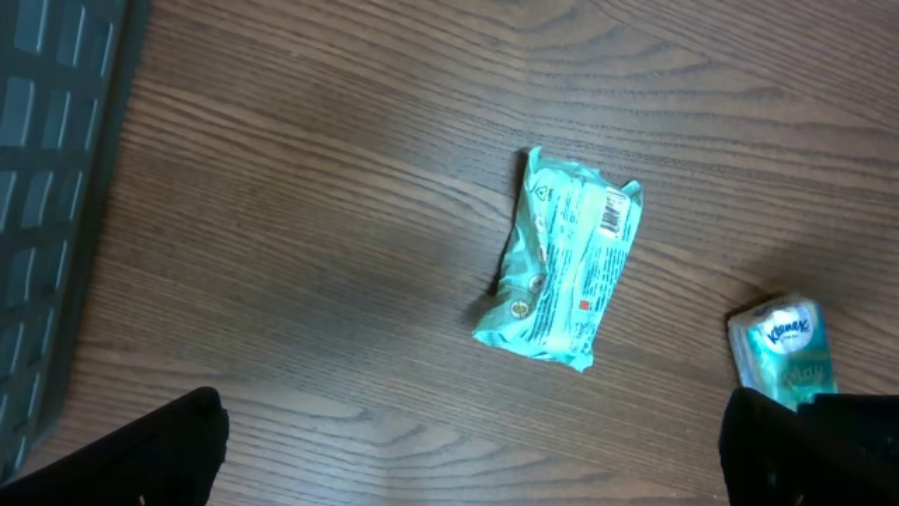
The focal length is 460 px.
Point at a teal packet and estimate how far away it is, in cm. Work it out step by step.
Pixel: (576, 215)
Endpoints: (531, 357), (590, 169)
Span in pixels = sqrt((590 - 531)^2 + (357 - 169)^2) = 197 px
Actual span: about 11.9 cm
Distance from the camera = focal length * actual span / span in pixels = 460 * 11.9 / 197 = 27.8 cm
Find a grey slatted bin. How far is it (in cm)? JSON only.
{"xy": [70, 40], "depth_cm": 18.9}
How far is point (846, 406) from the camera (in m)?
0.258
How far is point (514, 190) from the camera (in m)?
0.289
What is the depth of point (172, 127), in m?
0.268
